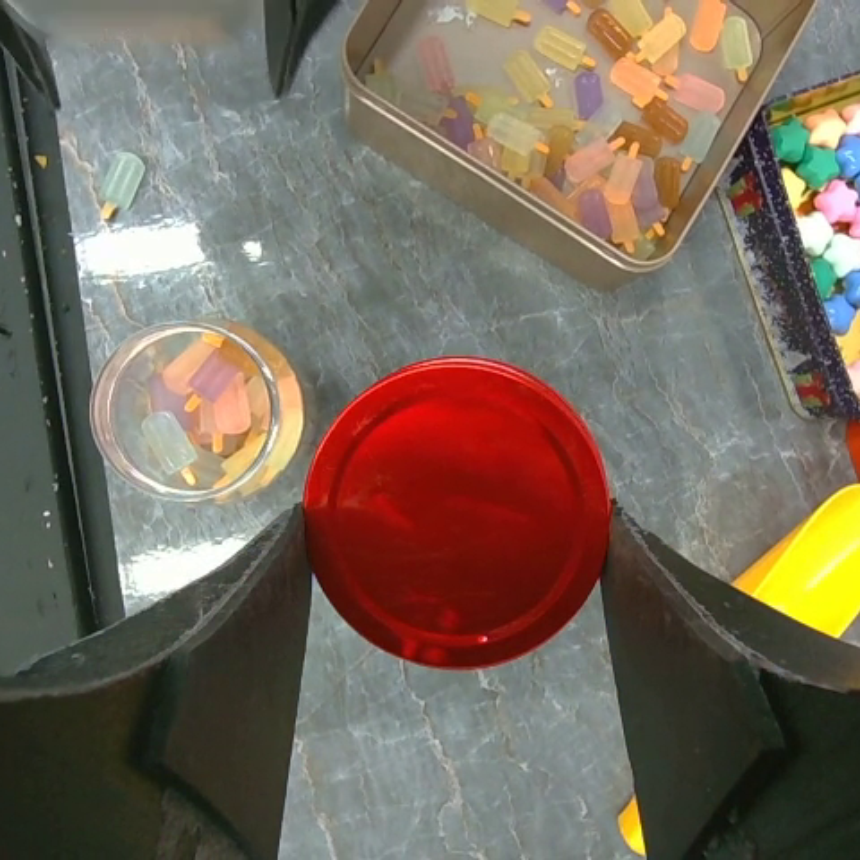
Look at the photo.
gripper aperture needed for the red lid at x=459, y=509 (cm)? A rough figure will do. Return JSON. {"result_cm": 6}
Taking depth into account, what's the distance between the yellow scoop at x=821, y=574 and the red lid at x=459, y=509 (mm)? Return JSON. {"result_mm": 283}
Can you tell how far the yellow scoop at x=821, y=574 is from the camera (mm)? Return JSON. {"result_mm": 353}
